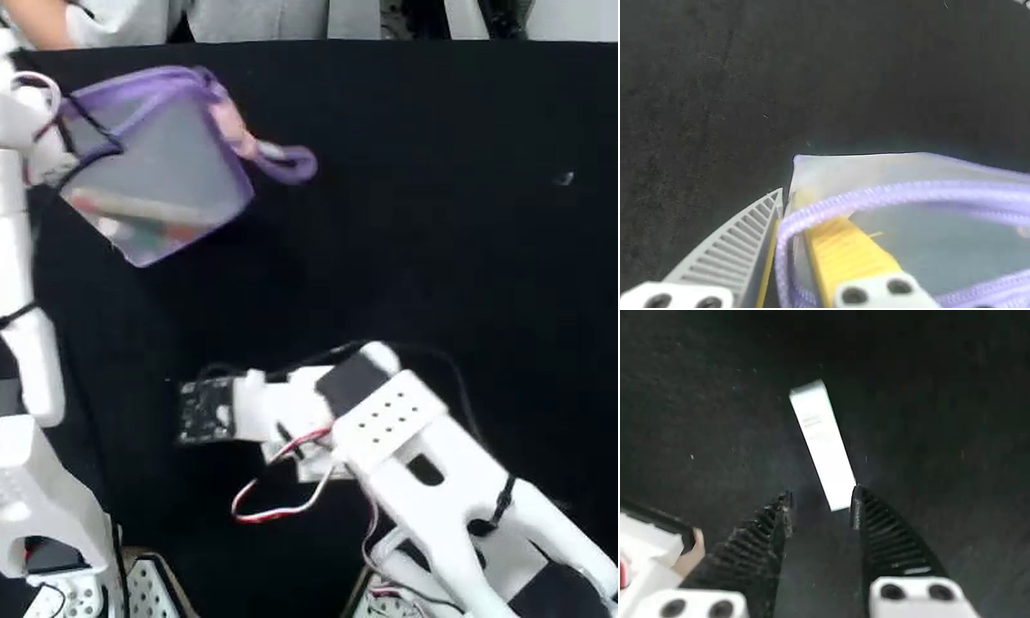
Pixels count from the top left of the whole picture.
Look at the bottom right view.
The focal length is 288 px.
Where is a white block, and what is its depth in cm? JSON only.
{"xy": [821, 441], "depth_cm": 14.1}
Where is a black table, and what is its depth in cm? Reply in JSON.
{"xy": [697, 394], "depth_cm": 13.3}
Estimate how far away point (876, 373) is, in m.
0.133
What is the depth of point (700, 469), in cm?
14.7
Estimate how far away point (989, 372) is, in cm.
13.5
